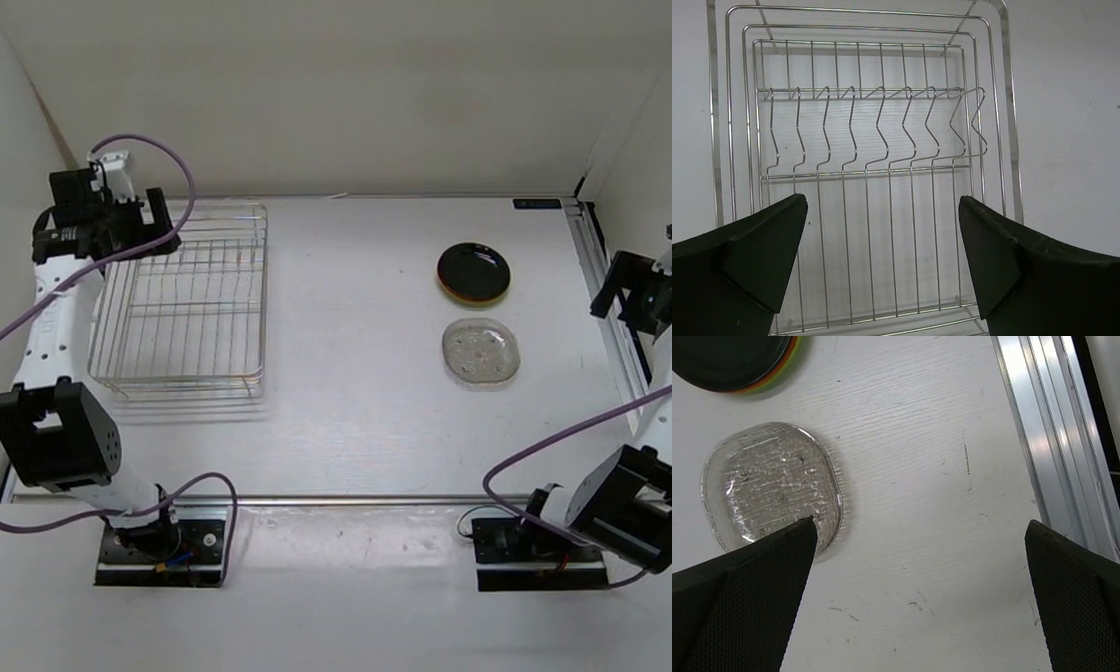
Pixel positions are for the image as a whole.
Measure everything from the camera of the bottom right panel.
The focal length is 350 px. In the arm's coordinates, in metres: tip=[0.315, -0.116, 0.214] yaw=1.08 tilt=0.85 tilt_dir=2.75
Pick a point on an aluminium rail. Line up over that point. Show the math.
Aluminium rail: at (1042, 410)
Spot straight below the gripper: (952, 496)
Offset right in the image ≈ 0.086 m
Offset up in the image ≈ 0.085 m
Image right, in the arm's axes = (cos(yaw), sin(yaw)) = (cos(1.08), sin(1.08)) = (0.471, 0.882)
Image up, in the arm's axes = (-sin(yaw), cos(yaw)) = (-0.882, 0.471)
Move = offset right × image right + offset up × image up = 0.086 × (0.471, 0.882) + 0.085 × (-0.882, 0.471) = (-0.034, 0.116) m
Goal = tip + move = (0.315, -0.116) + (-0.034, 0.116) = (0.281, 0.000) m
Length of the move = √((-0.034)² + 0.116²) = 0.121 m
Lined up before the move (within 0.02 m)? 0.121 ≥ 0.02, so no
